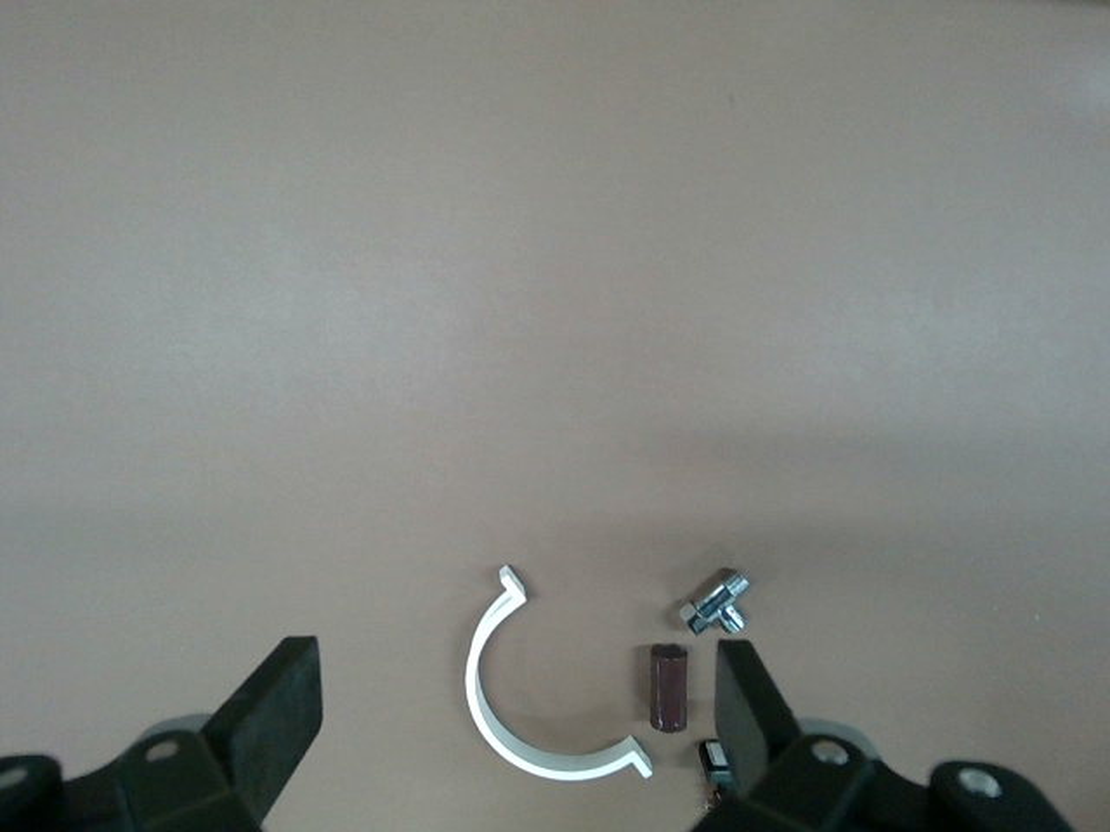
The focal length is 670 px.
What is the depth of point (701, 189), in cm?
51.5
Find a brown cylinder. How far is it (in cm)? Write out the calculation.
Location: (668, 657)
Edge pixels: (668, 645), (668, 732)
Span in the image = 732 - 645 = 87 px
Physical span: about 6.6 cm
Distance from the camera = focal length * physical span / span in the image = 670 * 6.6 / 87 = 50.8 cm
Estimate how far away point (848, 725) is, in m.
0.551
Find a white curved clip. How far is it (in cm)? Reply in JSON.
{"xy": [557, 767], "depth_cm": 52.9}
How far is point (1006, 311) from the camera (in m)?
0.528
